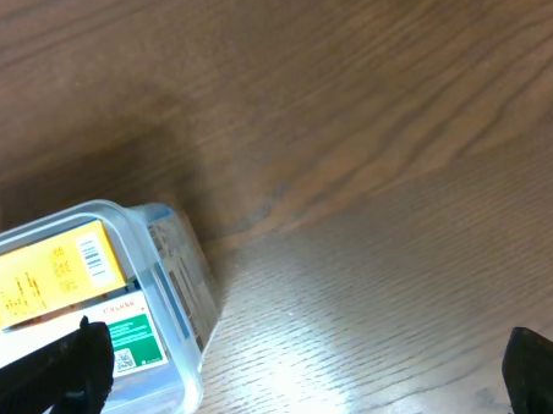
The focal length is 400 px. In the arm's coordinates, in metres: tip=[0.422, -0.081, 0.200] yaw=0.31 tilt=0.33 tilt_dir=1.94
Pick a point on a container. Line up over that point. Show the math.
Container: pixel (154, 398)
Spot straight below the gripper: (314, 230)
Offset right in the image ≈ -0.102 m
Offset up in the image ≈ -0.102 m
Image right, in the arm's axes = (cos(yaw), sin(yaw)) = (cos(0.31), sin(0.31)) = (0.952, 0.305)
Image up, in the arm's axes = (-sin(yaw), cos(yaw)) = (-0.305, 0.952)
Move = offset right × image right + offset up × image up = -0.102 × (0.952, 0.305) + (-0.102) × (-0.305, 0.952) = (-0.066, -0.128) m
Goal = tip + move = (0.422, -0.081) + (-0.066, -0.128) = (0.356, -0.209) m
Distance to move = √((-0.066)² + (-0.128)²) = 0.144 m
Already lined up (within 0.02 m)? 0.144 ≥ 0.02, so no
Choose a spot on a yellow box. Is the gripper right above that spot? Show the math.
Yellow box: pixel (61, 270)
Spot straight below the gripper: (314, 230)
Offset right in the image ≈ -0.140 m
Offset up in the image ≈ -0.011 m
Image right, in the arm's axes = (cos(yaw), sin(yaw)) = (cos(0.31), sin(0.31)) = (0.952, 0.305)
Image up, in the arm's axes = (-sin(yaw), cos(yaw)) = (-0.305, 0.952)
Move = offset right × image right + offset up × image up = -0.140 × (0.952, 0.305) + (-0.011) × (-0.305, 0.952) = (-0.130, -0.053) m
Goal = tip + move = (0.422, -0.081) + (-0.130, -0.053) = (0.292, -0.134) m
Distance to move = √((-0.130)² + (-0.053)²) = 0.140 m
Lined up (within 0.02 m)? 0.140 ≥ 0.02, so no
